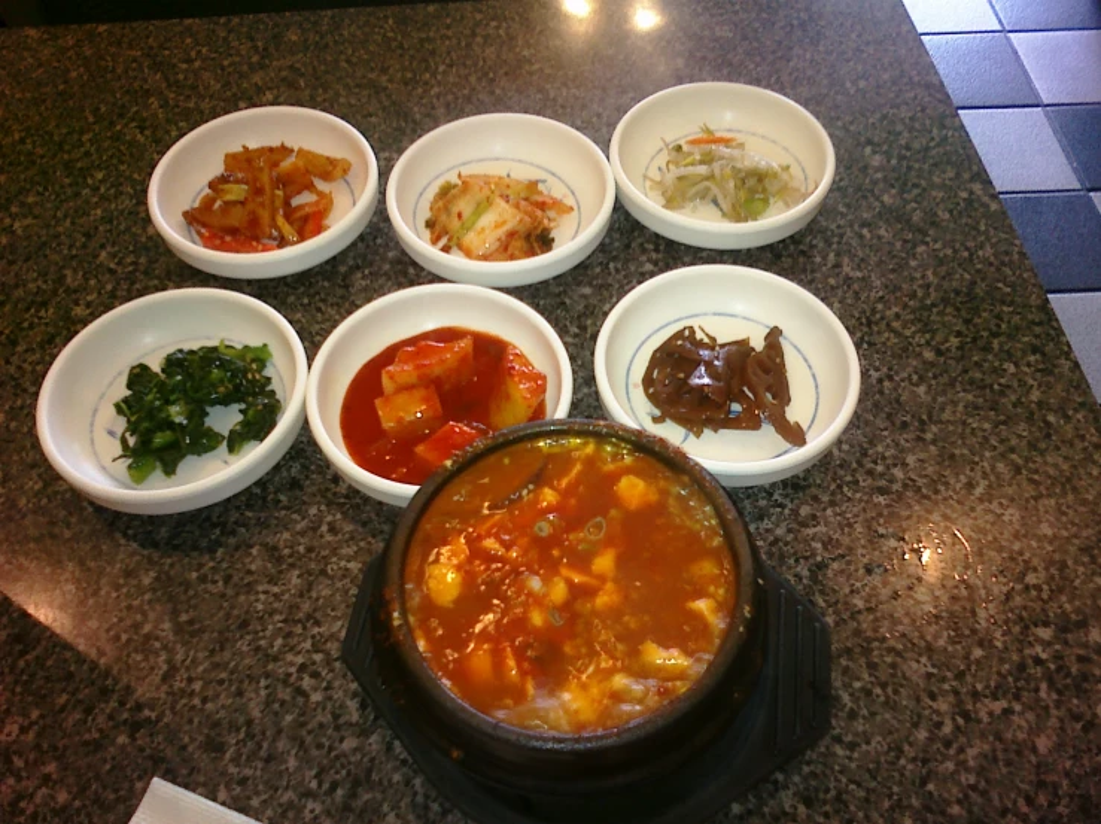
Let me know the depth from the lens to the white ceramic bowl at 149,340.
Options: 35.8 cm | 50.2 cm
50.2 cm
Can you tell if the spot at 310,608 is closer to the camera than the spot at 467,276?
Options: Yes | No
Yes
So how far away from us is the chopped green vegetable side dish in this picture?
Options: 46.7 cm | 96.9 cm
46.7 cm
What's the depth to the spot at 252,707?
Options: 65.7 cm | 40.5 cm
40.5 cm
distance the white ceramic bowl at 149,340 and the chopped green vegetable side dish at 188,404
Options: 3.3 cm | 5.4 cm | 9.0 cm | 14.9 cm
5.4 cm
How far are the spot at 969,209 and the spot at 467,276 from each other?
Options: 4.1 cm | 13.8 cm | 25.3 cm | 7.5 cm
25.3 cm
